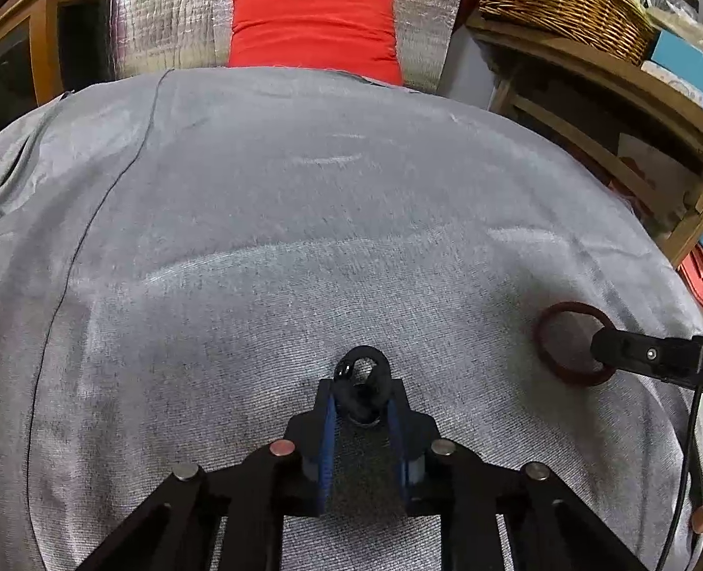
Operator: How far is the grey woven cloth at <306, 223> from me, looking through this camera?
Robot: 201 mm.
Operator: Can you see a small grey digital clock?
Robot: No.
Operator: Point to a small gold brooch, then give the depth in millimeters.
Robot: I'd need a view that shows the small gold brooch, and this one doesn't.
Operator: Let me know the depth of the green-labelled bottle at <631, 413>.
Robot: This image doesn't seem to have a green-labelled bottle in it.
